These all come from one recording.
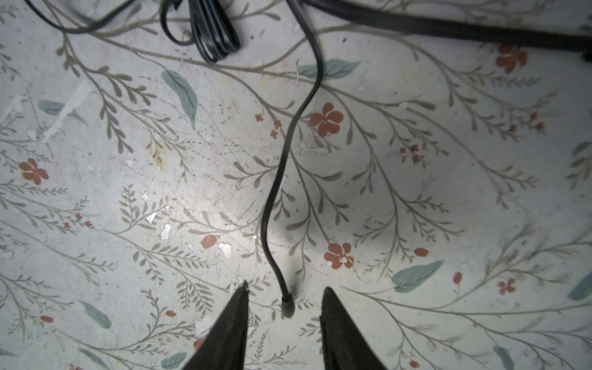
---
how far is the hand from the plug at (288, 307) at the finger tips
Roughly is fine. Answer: Approx. 0.05 m.
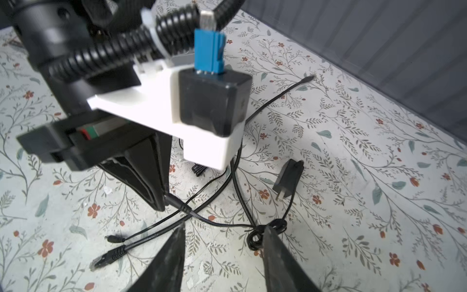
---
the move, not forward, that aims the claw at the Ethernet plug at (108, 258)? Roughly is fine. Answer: 0.15 m to the left / 0.13 m down.
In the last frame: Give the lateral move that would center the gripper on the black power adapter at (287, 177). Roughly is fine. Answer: 0.11 m to the right.
